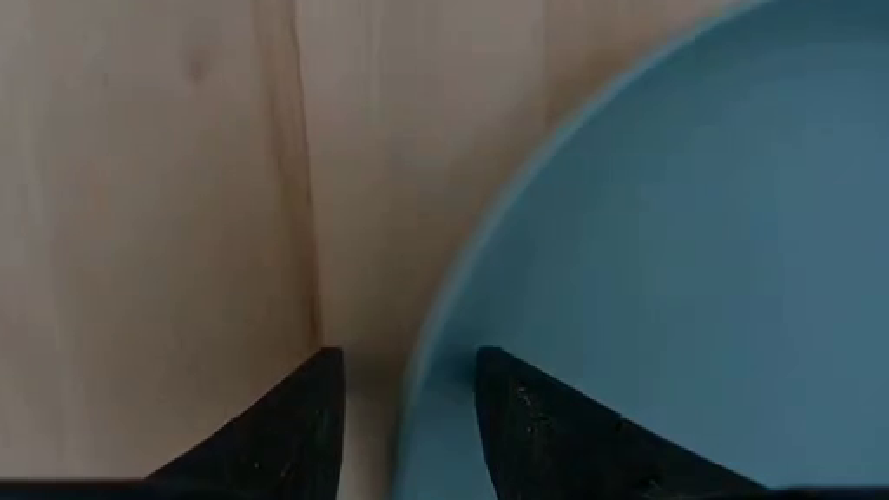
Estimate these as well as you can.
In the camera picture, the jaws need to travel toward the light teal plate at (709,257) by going up.
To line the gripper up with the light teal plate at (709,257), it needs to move 62 millimetres to the right.
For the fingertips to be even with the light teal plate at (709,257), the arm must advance 16 millimetres.
